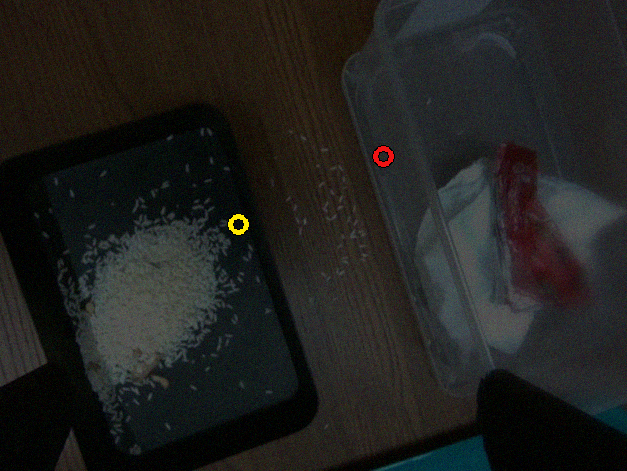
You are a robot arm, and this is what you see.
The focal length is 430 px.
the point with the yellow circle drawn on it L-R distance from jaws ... 3.5 cm left
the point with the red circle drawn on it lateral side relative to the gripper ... Right
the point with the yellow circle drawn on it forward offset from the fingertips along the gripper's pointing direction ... 26.2 cm
